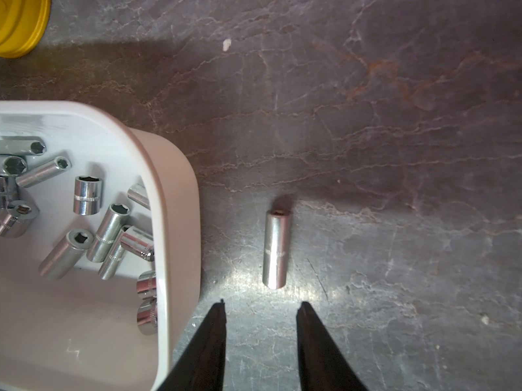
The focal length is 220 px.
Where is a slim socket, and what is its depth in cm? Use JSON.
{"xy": [117, 213], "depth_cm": 17.0}
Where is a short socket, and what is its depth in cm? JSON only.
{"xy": [86, 202], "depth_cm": 17.4}
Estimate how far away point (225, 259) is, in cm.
17.0
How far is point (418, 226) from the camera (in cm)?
13.9
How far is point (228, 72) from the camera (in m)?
0.149
